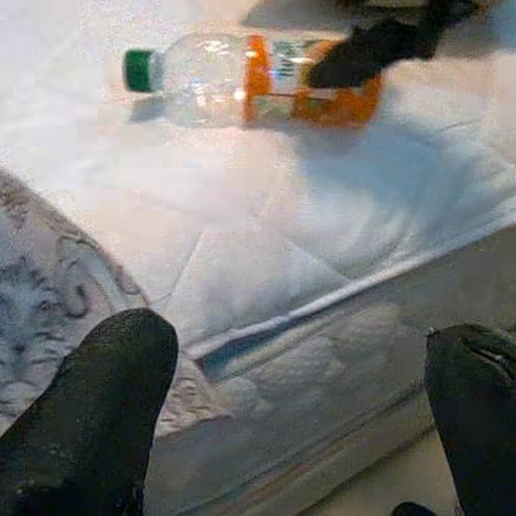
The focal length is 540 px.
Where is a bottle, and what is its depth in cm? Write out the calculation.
Pixel: (215, 80)
Edge pixels: (252, 36), (252, 123)
Apparent span = 123 - 36 = 87 px
True span ≈ 5.9 cm
Depth = focal length · true span / apparent span = 540 · 5.9 / 87 = 36.6 cm
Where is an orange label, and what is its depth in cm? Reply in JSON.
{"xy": [279, 64], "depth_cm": 36.6}
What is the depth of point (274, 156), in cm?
38.9
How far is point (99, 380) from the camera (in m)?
0.074
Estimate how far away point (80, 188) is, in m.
0.371
